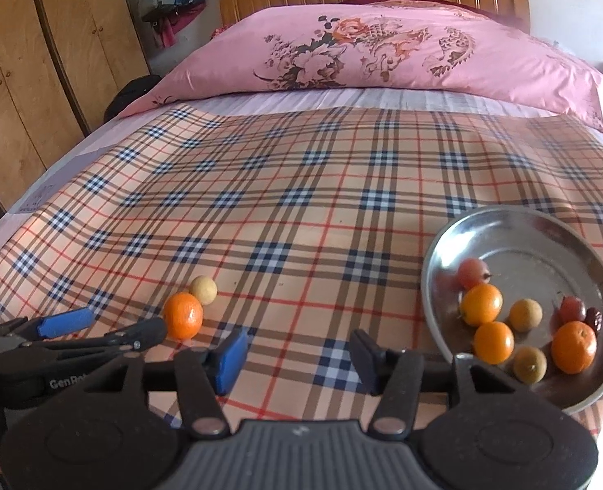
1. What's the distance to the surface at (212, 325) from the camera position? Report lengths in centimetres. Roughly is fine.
Depth: 27 cm.
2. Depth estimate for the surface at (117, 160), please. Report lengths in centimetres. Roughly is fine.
I'd say 52 cm.
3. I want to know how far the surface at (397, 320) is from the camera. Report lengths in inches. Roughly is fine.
The surface at (397, 320) sits about 9 in away.
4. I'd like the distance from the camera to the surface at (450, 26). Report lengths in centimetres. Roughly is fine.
It's roughly 65 cm from the lens.
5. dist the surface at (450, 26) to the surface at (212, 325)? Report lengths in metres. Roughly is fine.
That's roughly 0.96 m.
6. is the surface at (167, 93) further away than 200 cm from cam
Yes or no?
no
